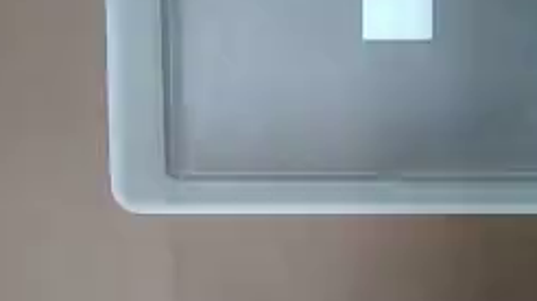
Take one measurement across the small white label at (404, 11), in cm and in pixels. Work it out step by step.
Physical size ≈ 4.4 cm
Edges: (363, 11), (431, 11)
Apparent size = 431 - 363 = 68 px
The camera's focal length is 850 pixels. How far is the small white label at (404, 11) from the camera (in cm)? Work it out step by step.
Distance from the camera = focal length × physical size / apparent size = 850 × 4.4 / 68 = 55.0 cm
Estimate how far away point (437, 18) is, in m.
0.555
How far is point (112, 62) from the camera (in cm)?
46.0
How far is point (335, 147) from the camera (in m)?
0.568
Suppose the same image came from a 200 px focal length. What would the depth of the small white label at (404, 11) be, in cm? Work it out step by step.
Distance from the camera = focal length × physical size / apparent size = 200 × 4.4 / 68 = 12.9 cm
